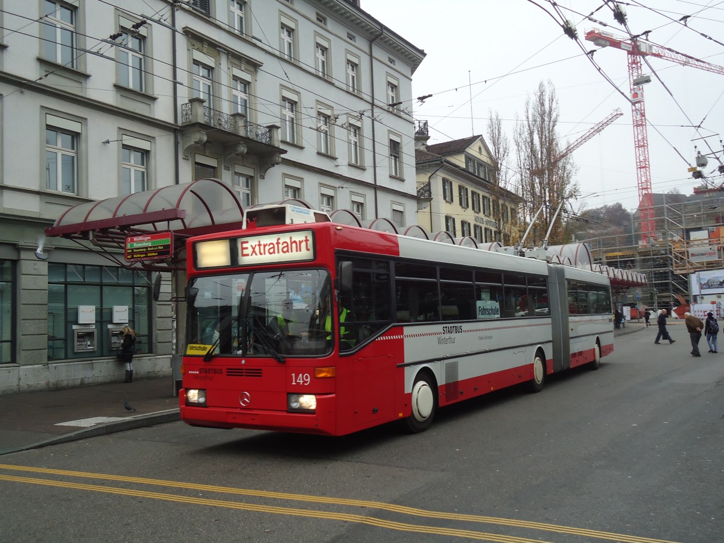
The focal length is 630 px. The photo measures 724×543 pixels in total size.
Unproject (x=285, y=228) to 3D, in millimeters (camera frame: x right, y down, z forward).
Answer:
(-967, -542, 7949)

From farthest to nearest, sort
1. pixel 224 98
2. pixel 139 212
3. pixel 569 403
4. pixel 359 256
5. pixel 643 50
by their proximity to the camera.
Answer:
pixel 224 98 → pixel 643 50 → pixel 139 212 → pixel 569 403 → pixel 359 256

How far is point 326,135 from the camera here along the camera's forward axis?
28344 mm

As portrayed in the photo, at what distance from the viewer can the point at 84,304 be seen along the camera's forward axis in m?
17.6

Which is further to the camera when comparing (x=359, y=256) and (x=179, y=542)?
(x=359, y=256)

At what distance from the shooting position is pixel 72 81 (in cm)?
1748

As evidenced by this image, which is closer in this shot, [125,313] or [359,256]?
[359,256]

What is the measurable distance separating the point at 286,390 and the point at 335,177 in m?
21.6

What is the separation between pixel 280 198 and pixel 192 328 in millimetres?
17390

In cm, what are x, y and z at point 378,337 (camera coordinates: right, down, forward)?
(22, 88, 846)

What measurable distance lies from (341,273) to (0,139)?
40.3 feet

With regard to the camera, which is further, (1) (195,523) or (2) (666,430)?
(2) (666,430)

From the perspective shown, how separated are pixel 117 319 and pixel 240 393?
11975mm

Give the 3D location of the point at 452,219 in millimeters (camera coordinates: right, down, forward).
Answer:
(6781, -3878, 47531)

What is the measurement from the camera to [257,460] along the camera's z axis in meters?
7.77

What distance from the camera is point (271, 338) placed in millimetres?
7723

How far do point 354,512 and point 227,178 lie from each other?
60.9 feet

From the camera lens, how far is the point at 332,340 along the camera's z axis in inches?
297

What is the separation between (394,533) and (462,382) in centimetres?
601

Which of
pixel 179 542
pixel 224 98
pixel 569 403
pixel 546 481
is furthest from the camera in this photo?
pixel 224 98

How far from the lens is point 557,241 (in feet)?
127

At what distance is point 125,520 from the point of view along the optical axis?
17.7 feet

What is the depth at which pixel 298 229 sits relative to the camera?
308 inches
